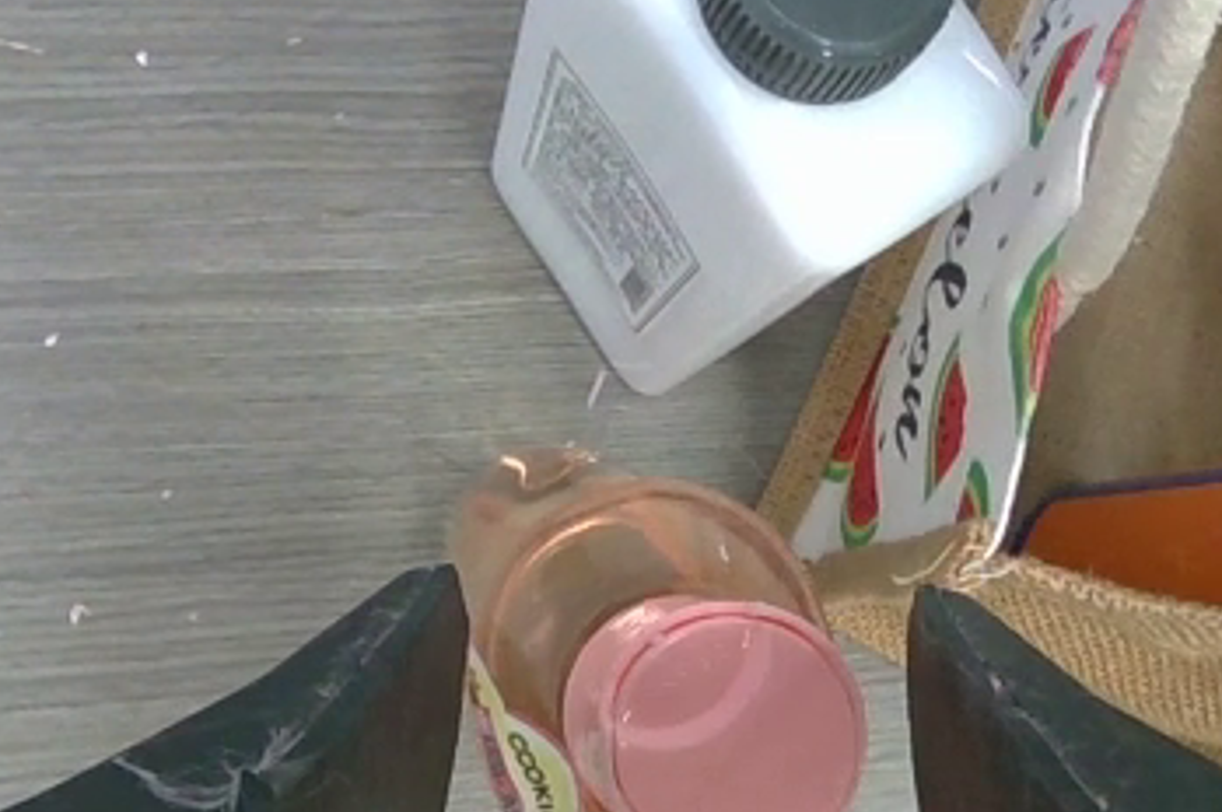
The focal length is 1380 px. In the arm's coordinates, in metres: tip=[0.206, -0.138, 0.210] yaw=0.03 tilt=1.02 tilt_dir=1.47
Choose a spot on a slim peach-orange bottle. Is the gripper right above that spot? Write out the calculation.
Slim peach-orange bottle: at (667, 701)
Going straight down, the gripper lands at: (667, 609)
Offset right in the image ~ 0.001 m
Offset up in the image ~ -0.010 m
Image right, in the arm's axes = (cos(yaw), sin(yaw)) = (cos(0.03), sin(0.03)) = (1.000, 0.030)
Image up, in the arm's axes = (-sin(yaw), cos(yaw)) = (-0.030, 1.000)
Move = offset right * image right + offset up * image up = 0.001 * (1.000, 0.030) + (-0.010) * (-0.030, 1.000) = (0.001, -0.010) m
Target = tip + move = (0.206, -0.138) + (0.001, -0.010) = (0.207, -0.148) m
Distance to move = sqrt(0.001**2 + (-0.010)**2) = 0.010 m
Lined up (within 0.02 m)? 0.010 < 0.02, so yes
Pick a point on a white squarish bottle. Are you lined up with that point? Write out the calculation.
White squarish bottle: at (758, 89)
Going straight down, the gripper lands at: (667, 609)
Offset right in the image ~ 0.018 m
Offset up in the image ~ 0.073 m
Image right, in the arm's axes = (cos(yaw), sin(yaw)) = (cos(0.03), sin(0.03)) = (1.000, 0.030)
Image up, in the arm's axes = (-sin(yaw), cos(yaw)) = (-0.030, 1.000)
Move = offset right * image right + offset up * image up = 0.018 * (1.000, 0.030) + 0.073 * (-0.030, 1.000) = (0.016, 0.074) m
Target = tip + move = (0.206, -0.138) + (0.016, 0.074) = (0.222, -0.064) m
Distance to move = sqrt(0.016**2 + 0.074**2) = 0.076 m
Lined up (within 0.02 m)? 0.076 >= 0.02, so no
